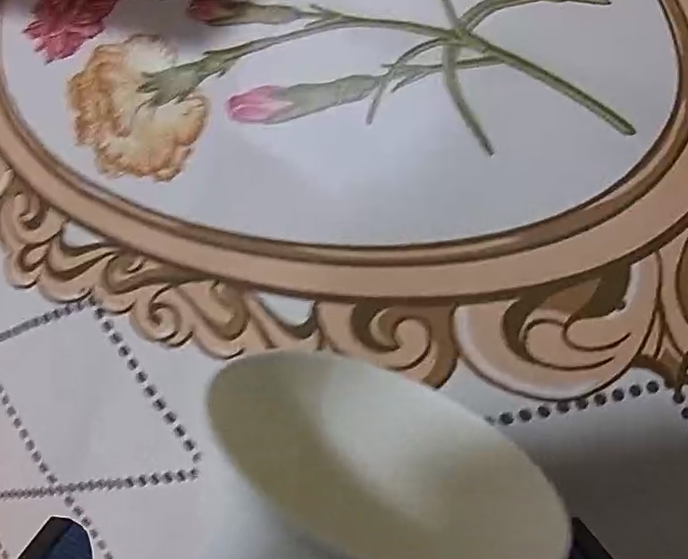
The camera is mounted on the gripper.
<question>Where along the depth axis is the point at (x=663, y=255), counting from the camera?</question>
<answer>~11.9 cm</answer>
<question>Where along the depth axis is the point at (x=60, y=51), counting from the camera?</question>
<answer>~15.8 cm</answer>
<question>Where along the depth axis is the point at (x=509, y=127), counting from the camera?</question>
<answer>~12.8 cm</answer>
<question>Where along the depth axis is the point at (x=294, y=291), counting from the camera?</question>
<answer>~14.0 cm</answer>
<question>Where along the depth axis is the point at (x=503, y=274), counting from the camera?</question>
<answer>~12.9 cm</answer>
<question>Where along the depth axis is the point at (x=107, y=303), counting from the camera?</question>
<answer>~15.5 cm</answer>
